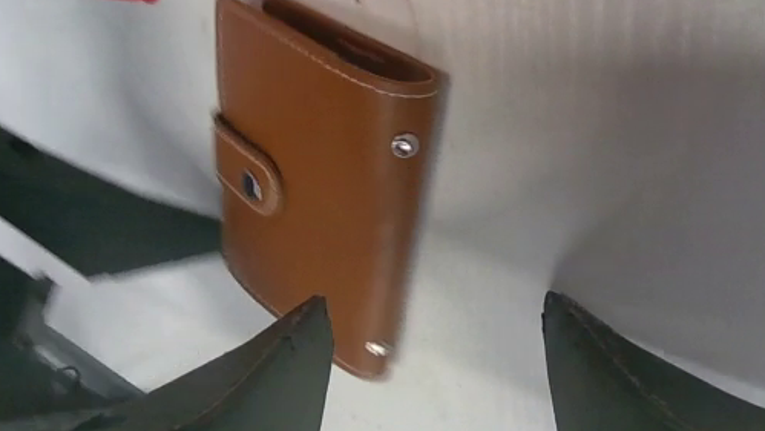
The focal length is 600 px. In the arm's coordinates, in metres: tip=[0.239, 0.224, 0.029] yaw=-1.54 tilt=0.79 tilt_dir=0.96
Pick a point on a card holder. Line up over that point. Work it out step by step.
Card holder: at (325, 120)
Spot straight below the gripper: (504, 263)
Gap right in the image ≈ -0.047 m
Gap up in the image ≈ 0.037 m
Image right, in the arm's axes = (cos(yaw), sin(yaw)) = (cos(-1.54), sin(-1.54)) = (0.031, -1.000)
Image up, in the arm's axes = (-sin(yaw), cos(yaw)) = (1.000, 0.031)
Move = gap right * image right + gap up * image up = -0.047 * (0.031, -1.000) + 0.037 * (1.000, 0.031) = (0.036, 0.048) m
New position = tip + move = (0.239, 0.224) + (0.036, 0.048) = (0.275, 0.272) m
Distance to move = sqrt(0.036^2 + 0.048^2) = 0.060 m
Lined up already (within 0.02 m)? 0.060 >= 0.02, so no
